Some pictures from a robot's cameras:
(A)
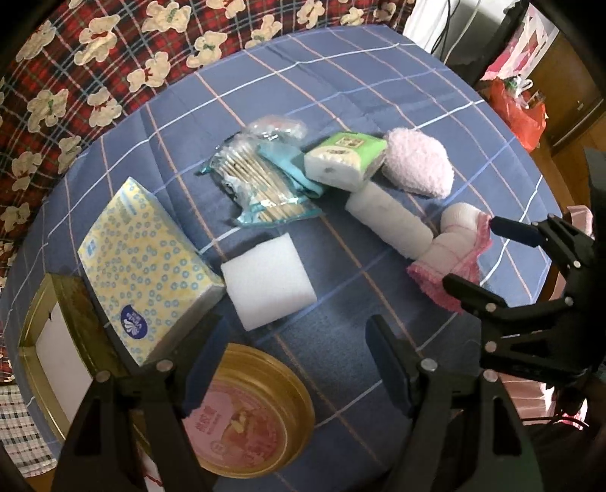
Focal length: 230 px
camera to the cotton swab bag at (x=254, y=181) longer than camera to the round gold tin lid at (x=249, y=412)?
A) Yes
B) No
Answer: A) Yes
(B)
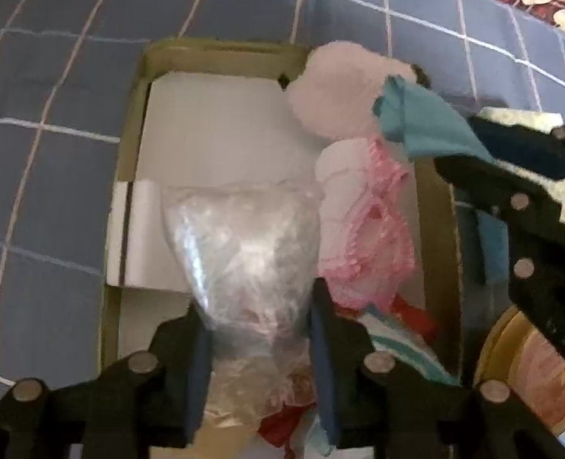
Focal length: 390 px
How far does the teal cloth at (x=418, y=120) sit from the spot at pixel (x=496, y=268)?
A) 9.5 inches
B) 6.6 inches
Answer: B) 6.6 inches
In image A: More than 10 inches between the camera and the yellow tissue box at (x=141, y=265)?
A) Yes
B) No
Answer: B) No
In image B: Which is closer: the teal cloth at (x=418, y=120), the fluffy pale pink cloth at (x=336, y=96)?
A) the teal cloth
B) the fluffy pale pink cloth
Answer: A) the teal cloth
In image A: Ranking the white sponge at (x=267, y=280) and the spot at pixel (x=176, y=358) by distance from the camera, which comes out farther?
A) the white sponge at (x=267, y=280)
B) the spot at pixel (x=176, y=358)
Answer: A) the white sponge at (x=267, y=280)
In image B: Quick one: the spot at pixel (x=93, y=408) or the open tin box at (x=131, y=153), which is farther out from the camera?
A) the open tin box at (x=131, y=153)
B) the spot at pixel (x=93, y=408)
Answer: A) the open tin box at (x=131, y=153)
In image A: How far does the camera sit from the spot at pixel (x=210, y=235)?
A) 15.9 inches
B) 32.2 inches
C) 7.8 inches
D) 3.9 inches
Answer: C) 7.8 inches
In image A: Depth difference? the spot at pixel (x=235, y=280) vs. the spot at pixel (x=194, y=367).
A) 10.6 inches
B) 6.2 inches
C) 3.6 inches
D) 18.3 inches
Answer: C) 3.6 inches
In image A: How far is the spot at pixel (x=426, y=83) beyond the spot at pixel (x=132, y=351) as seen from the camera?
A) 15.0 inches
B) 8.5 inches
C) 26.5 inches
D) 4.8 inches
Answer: D) 4.8 inches
